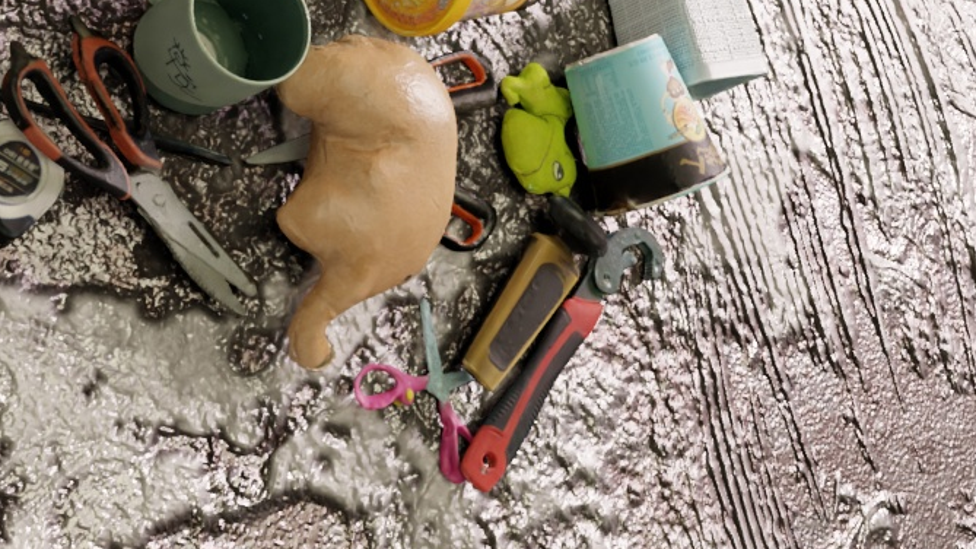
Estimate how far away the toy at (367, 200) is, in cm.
90.0
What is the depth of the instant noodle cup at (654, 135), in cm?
103.6
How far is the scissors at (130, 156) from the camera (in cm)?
84.2
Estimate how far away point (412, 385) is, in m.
0.938
